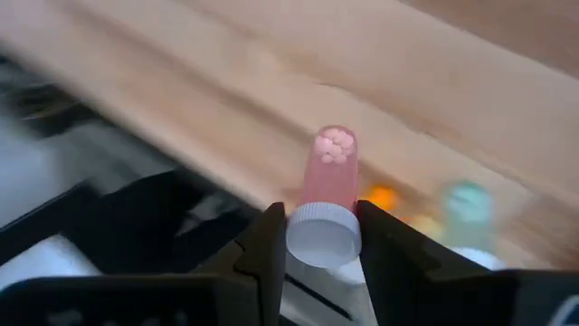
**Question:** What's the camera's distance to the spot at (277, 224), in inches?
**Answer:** 3.3

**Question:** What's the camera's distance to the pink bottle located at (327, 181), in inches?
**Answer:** 4.5

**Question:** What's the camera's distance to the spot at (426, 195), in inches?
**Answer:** 7.3

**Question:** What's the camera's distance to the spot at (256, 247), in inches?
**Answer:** 2.7

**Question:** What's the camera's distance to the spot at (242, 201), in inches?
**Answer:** 10.6

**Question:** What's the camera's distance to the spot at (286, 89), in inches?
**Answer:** 7.4

